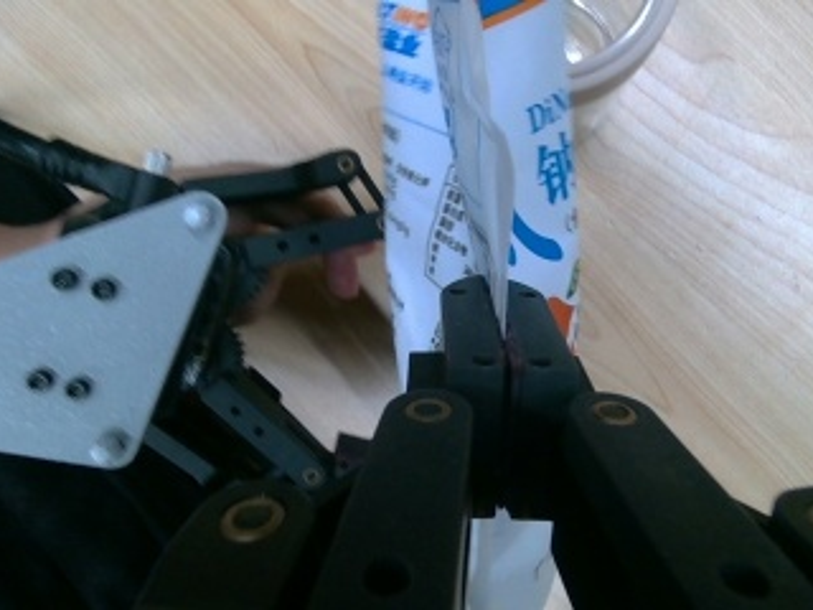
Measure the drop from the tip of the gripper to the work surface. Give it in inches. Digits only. 6.2
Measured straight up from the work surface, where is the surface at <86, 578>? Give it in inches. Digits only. 1.0
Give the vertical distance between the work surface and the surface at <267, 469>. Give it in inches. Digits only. 3.9
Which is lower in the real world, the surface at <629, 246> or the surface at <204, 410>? surface at <629, 246>
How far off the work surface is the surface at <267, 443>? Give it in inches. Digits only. 4.0
